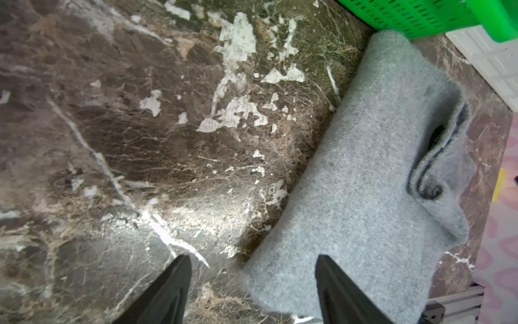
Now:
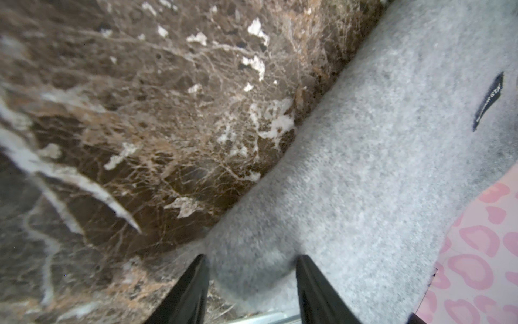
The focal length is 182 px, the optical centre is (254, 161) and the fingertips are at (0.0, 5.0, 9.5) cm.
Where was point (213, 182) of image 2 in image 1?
[244, 235]
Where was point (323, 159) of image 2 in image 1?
[300, 218]
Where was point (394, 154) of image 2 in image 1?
[349, 205]
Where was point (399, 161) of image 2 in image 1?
[356, 208]
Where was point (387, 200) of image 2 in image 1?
[356, 233]
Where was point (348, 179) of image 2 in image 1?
[319, 226]
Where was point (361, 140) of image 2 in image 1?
[322, 203]
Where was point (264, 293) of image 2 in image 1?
[278, 298]
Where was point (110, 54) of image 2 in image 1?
[195, 188]
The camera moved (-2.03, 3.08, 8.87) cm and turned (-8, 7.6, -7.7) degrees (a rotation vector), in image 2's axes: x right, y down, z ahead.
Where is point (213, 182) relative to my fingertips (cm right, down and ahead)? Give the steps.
In image 1: (244, 235)
Lens distortion: small, but non-square pixels can throw off triangulation
Estimated depth ≈ 10.6 cm
Right of the camera = (x − centre x) × depth ÷ focal length = (213 − 254) × 10.6 ÷ 182 = -2.4 cm
Down from the camera = (y − centre y) × depth ÷ focal length = (182 − 161) × 10.6 ÷ 182 = 1.2 cm
From the fingertips = (right, down, depth) − fingertips = (-2.4, 1.2, 10.6) − (0.0, 5.0, 9.5) = (-2.4, -3.8, 1.1) cm
If I closed now, would that point be between the fingertips? no
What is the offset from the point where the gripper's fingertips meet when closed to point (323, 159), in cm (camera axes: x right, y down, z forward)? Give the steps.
In image 1: (300, 218)
Lens distortion: small
Without the rotation = (300, 218) rotated by (8, -7.6, 7.7) degrees = (268, 194)
Parallax in x = 268 − 323 = -55 px
Pixels from centre = 268 − 254 = 14 px
Depth = (focal length × move right − pixels from centre × move ahead) ÷ parallax = (182 × (-2.03) − 14 × 8.87) ÷ (-55) = (-369.46 − 124.18) ÷ (-55) = -493.64 ÷ (-55) = 9.0 cm
Right of the camera = (x − centre x) × depth ÷ focal length = (323 − 254) × 9.0 ÷ 182 = 3.4 cm
Down from the camera = (y − centre y) × depth ÷ focal length = (159 − 161) × 9.0 ÷ 182 = -0.1 cm
From the fingertips = (right, down, depth) − fingertips = (3.4, -0.1, 9.0) − (0.0, 5.0, 9.5) = (3.4, -5.1, -0.5) cm
If I closed now, would that point be between the fingertips? no
